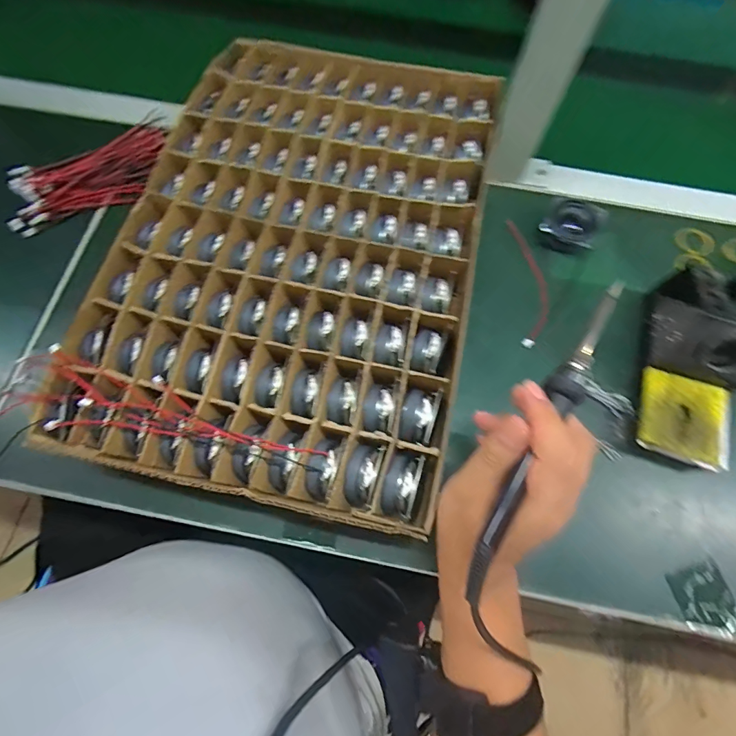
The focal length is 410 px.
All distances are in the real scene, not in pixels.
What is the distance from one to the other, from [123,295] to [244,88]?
22.6 centimetres

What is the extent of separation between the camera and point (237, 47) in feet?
1.285

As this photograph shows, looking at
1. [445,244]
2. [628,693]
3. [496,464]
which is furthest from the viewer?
[628,693]

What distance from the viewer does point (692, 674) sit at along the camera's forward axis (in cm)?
90.3

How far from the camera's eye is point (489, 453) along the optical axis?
24.4cm

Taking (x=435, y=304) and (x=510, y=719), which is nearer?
(x=510, y=719)

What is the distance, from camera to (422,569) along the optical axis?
0.312m

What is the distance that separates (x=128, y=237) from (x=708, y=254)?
0.555m

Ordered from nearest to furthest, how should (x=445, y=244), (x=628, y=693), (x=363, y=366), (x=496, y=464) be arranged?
1. (x=496, y=464)
2. (x=363, y=366)
3. (x=445, y=244)
4. (x=628, y=693)

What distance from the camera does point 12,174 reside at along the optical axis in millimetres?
377

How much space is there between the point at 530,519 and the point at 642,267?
323 mm

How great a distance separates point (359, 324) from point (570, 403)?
0.542ft

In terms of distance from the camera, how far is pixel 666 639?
2.937ft

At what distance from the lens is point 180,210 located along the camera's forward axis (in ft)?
1.137

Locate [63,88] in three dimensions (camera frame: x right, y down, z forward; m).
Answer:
(-0.306, -0.281, 0.408)

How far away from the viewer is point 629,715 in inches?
35.02

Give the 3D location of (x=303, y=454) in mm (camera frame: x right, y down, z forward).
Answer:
(-46, 62, 291)

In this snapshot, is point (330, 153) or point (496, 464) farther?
point (330, 153)

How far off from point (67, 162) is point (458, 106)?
38.2 centimetres

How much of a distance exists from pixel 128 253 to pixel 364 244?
19.7cm

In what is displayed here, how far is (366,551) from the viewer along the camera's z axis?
31.8cm

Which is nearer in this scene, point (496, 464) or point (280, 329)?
point (496, 464)

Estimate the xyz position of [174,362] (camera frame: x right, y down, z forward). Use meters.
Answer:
(-0.151, -0.004, 0.315)
